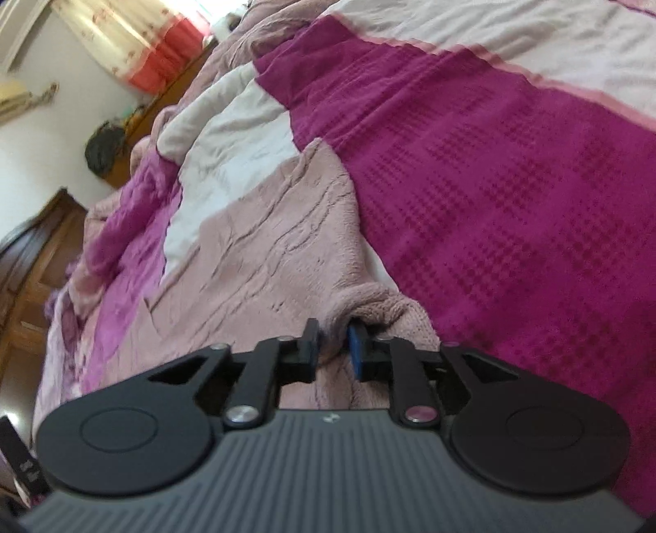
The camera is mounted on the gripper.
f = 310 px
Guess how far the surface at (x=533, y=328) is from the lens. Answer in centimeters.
I'd say 9.6 centimeters.
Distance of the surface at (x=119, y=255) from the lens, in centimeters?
Depth: 61.4 centimeters.
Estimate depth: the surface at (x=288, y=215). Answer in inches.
9.4 inches or so.
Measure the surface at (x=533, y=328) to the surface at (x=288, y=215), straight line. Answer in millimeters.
About 190 millimeters.
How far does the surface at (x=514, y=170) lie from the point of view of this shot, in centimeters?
The camera is 13.8 centimeters from the surface at (x=514, y=170).
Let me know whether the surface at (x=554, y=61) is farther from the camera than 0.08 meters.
yes
